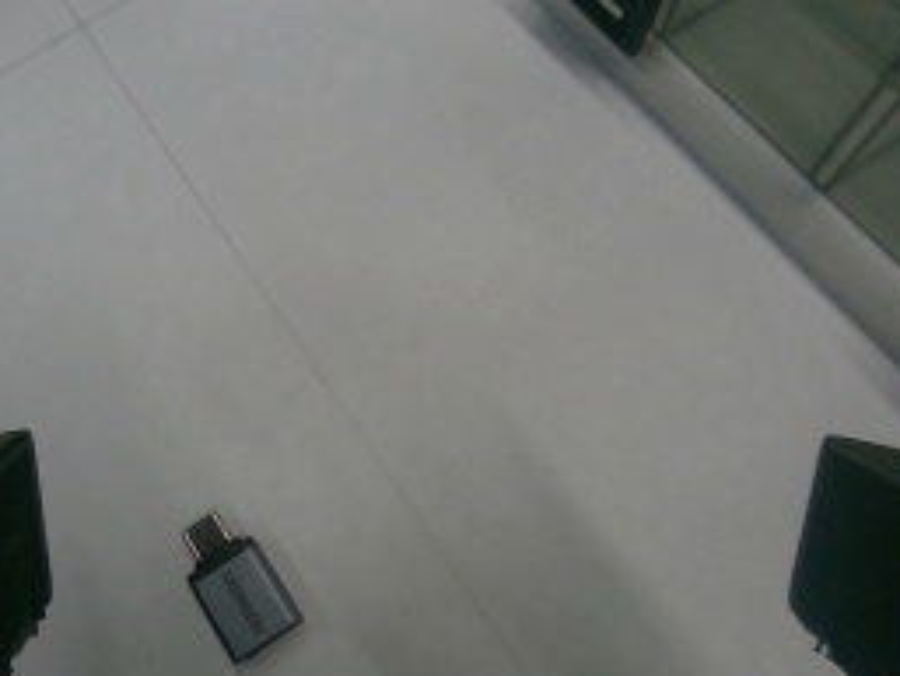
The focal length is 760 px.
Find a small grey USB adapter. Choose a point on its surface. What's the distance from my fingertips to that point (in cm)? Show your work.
Where the fingertips would meet: at (405, 463), depth: about 11.2 cm
Small grey USB adapter: at (239, 593), depth: about 13.7 cm
Ahead = object depth - fingertip depth = 13.7 - 11.2 = 2.5 cm
Right of the fingertips: about -2.8 cm
Down from the fingertips: about 2.5 cm
Straight-line distance = sqrt(ahead^2 + right^2 + down^2) = sqrt(2.5^2 + (-2.8)^2 + 2.5^2) = 4.5 cm
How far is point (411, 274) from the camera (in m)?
0.160
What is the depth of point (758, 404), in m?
0.144
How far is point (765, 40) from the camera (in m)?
0.139
